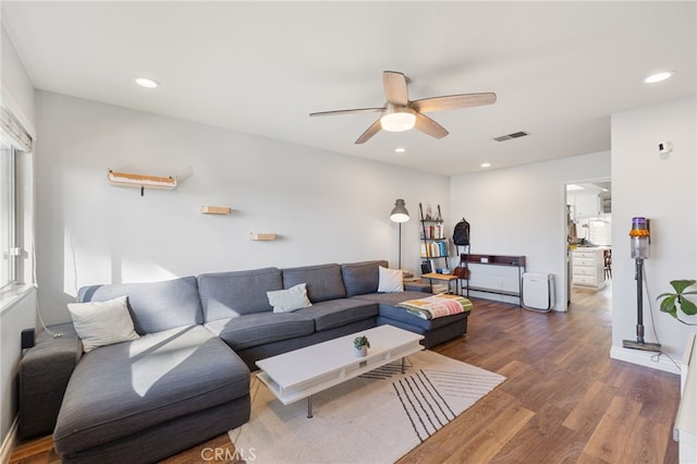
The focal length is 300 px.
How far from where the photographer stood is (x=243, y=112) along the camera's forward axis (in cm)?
316

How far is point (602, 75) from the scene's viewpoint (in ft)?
7.95

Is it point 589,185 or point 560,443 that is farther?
point 589,185

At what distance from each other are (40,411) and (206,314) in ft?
4.29

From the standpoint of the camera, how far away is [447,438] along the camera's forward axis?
1996 millimetres

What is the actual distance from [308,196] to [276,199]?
1.71 ft

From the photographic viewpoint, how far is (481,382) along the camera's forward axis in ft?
8.82

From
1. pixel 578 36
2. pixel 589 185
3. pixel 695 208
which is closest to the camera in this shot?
pixel 578 36

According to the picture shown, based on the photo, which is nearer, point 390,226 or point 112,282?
point 112,282

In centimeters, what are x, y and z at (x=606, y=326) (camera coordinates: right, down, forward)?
(368, 134, 432)

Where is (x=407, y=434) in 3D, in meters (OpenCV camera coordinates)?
(0.40, 1.35, 2.03)

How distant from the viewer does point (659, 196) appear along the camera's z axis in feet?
9.77

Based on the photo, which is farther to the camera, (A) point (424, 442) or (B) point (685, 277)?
(B) point (685, 277)

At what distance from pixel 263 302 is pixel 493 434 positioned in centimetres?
250

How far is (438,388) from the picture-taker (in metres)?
2.60

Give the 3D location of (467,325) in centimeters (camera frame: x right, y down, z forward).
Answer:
(171, 133, 433)

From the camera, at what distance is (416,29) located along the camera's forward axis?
1.87 meters

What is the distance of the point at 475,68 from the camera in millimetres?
2287

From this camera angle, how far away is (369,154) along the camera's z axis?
4.83 metres

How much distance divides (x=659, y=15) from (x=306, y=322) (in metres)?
3.44

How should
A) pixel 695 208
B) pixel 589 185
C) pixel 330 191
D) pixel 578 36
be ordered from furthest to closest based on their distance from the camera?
1. pixel 589 185
2. pixel 330 191
3. pixel 695 208
4. pixel 578 36

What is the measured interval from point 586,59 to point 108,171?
4137 mm

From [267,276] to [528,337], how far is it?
11.2 ft
